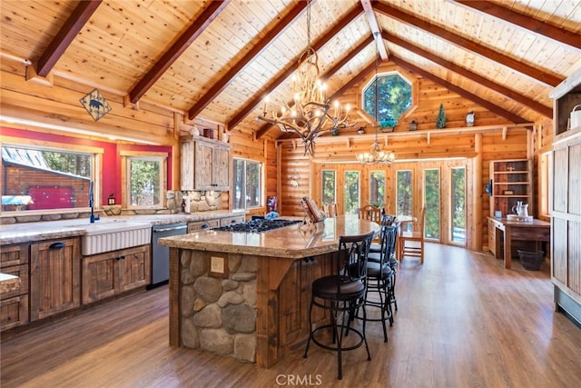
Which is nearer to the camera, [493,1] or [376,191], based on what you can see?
[493,1]

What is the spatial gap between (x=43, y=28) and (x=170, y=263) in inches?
112

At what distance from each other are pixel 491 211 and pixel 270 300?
247 inches

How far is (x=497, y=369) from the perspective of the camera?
2.47 meters

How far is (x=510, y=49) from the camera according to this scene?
4578 millimetres

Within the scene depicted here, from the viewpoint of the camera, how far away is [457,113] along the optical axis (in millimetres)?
7176

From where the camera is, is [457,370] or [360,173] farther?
[360,173]

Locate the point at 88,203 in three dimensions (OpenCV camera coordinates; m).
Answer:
(-2.91, 0.13, 4.63)

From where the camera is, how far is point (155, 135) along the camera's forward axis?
17.1 feet

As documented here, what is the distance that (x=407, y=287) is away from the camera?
452 cm

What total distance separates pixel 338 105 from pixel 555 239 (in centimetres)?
302

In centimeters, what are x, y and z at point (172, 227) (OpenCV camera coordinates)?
(-172, 49, 467)

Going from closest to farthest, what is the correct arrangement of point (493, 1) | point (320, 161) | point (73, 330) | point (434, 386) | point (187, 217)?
point (434, 386) → point (73, 330) → point (493, 1) → point (187, 217) → point (320, 161)

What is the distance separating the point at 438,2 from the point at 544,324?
413cm

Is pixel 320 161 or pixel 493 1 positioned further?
pixel 320 161

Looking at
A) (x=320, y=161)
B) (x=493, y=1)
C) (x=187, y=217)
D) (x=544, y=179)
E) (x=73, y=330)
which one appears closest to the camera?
(x=73, y=330)

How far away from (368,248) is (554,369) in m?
1.68

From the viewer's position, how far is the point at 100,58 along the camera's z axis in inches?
158

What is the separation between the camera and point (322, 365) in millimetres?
2533

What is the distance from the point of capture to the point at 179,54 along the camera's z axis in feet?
14.4

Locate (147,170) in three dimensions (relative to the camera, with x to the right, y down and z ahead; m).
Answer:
(-2.41, -0.40, 5.41)

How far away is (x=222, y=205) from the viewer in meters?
6.88

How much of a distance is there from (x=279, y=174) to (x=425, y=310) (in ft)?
19.5
